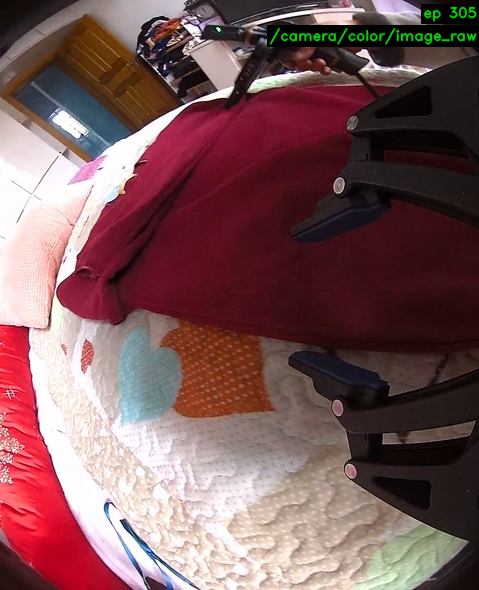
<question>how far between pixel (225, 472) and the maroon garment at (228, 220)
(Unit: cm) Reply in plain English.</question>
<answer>18.1 centimetres or so.</answer>
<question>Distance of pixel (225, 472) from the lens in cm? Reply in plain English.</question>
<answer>I'd say 11.4 centimetres.</answer>
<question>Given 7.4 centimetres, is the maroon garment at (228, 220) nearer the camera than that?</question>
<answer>Nope</answer>
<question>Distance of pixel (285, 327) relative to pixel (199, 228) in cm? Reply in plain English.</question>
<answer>It's about 11.2 centimetres.</answer>
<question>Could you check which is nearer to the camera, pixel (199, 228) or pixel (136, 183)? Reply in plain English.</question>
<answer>It looks like pixel (199, 228) is nearer.</answer>
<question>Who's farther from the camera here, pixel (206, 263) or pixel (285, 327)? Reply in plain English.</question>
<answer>That would be pixel (206, 263).</answer>
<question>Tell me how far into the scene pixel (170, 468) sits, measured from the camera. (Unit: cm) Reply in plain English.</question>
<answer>It's about 13.4 centimetres away.</answer>
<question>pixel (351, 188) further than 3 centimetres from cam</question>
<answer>Yep</answer>
